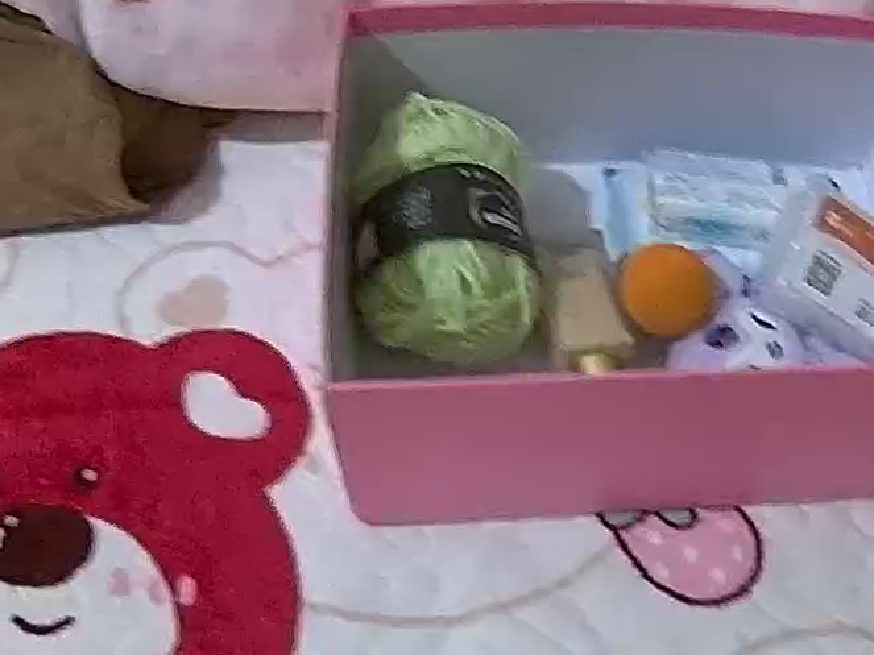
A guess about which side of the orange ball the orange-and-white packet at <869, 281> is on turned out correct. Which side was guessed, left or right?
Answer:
right
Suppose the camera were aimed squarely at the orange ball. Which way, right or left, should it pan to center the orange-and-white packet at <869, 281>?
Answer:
right
